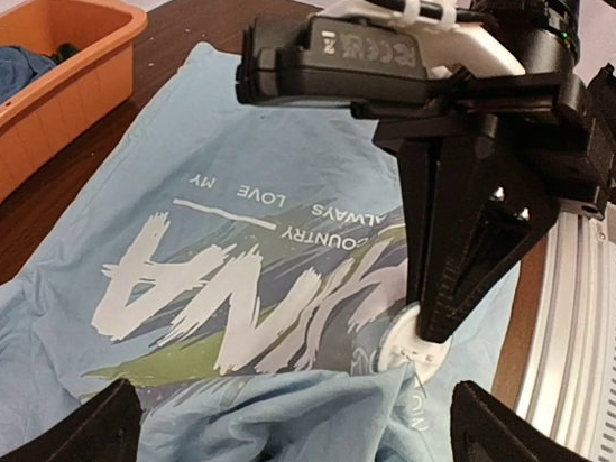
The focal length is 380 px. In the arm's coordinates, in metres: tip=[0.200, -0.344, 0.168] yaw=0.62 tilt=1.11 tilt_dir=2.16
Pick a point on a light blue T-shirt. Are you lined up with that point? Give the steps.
Light blue T-shirt: pixel (222, 270)
Spot straight below the gripper: (278, 445)
Offset right in the image ≈ -0.047 m
Offset up in the image ≈ 0.129 m
Image right, in the arm's axes = (cos(yaw), sin(yaw)) = (cos(0.62), sin(0.62)) = (0.814, 0.581)
Image up, in the arm's axes = (-sin(yaw), cos(yaw)) = (-0.581, 0.814)
Move = offset right × image right + offset up × image up = -0.047 × (0.814, 0.581) + 0.129 × (-0.581, 0.814) = (-0.113, 0.078) m
New position = tip + move = (0.200, -0.344) + (-0.113, 0.078) = (0.087, -0.266) m
Length of the move = √((-0.113)² + 0.078²) = 0.137 m
Lined up (within 0.02 m)? 0.137 ≥ 0.02, so no
